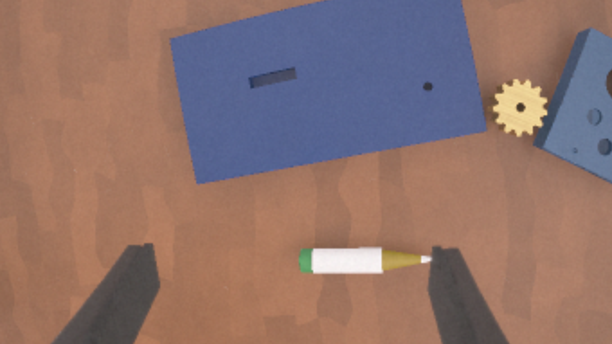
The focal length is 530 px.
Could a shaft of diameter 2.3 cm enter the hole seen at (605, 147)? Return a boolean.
False

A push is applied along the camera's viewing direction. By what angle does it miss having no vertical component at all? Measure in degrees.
Approx. 78 degrees

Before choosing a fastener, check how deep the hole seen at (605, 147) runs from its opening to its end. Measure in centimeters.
Approx. 0.8 cm

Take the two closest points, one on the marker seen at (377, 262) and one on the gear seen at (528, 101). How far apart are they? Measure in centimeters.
Approx. 10.4 cm

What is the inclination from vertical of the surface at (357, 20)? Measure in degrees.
Approx. 90 degrees

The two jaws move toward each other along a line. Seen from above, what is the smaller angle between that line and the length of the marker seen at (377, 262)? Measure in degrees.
Approx. 3 degrees

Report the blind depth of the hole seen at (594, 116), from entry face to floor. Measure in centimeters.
Approx. 0.5 cm

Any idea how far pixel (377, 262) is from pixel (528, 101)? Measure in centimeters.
Approx. 15.5 cm

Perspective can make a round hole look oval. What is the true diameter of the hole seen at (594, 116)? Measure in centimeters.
Approx. 1.2 cm

